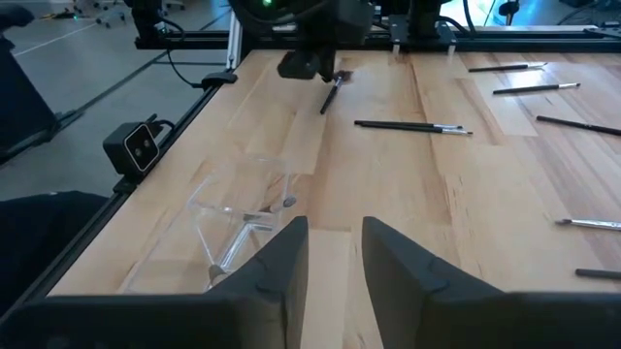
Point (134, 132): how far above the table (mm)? about 52 millimetres
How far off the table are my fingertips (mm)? about 144 millimetres
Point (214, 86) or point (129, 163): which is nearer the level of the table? point (214, 86)
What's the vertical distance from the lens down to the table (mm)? about 230 millimetres
